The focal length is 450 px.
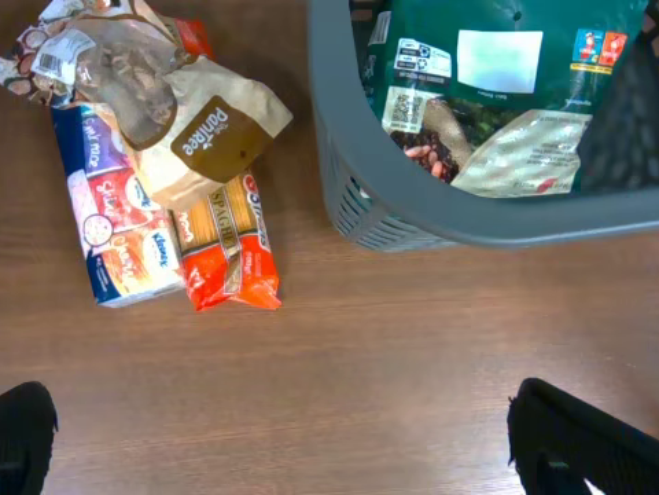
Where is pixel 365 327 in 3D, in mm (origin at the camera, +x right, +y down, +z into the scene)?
(34, 77, 430)

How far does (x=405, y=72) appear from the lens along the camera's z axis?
0.342 metres

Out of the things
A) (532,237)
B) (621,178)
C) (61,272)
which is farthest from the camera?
(621,178)

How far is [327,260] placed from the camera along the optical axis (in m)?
0.437

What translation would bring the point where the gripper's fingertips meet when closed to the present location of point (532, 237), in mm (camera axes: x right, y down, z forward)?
(87, -38, 85)

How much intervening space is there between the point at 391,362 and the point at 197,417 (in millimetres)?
186

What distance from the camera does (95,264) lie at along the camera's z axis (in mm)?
354

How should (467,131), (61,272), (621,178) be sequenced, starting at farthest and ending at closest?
(621,178) > (61,272) > (467,131)

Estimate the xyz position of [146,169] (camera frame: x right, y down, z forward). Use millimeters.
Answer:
(-152, -64, 359)

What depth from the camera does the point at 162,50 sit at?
1.280 ft

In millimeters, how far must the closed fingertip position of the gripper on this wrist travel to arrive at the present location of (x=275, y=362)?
328

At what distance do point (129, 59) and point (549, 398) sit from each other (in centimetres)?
40.5

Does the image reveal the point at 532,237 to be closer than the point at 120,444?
Yes

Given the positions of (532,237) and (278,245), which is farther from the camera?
(278,245)

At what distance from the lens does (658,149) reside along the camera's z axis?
1.574 feet

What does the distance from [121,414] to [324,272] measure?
0.225 meters

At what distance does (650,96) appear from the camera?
0.492 m

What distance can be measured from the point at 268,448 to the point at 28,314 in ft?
0.824

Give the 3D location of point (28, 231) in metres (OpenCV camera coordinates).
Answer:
(-0.286, -0.015, 0.400)

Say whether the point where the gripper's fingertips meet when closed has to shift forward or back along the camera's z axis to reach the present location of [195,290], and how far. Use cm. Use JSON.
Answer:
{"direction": "forward", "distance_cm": 27.9}

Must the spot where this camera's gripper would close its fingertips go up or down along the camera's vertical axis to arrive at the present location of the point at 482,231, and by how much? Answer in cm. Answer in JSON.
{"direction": "up", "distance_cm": 4.0}

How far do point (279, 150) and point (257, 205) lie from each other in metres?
0.077

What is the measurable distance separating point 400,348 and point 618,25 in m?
0.311

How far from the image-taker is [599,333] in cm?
46.3

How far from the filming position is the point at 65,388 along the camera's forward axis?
14.95 inches

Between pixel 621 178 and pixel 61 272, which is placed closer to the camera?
pixel 61 272

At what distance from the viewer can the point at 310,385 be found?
412mm
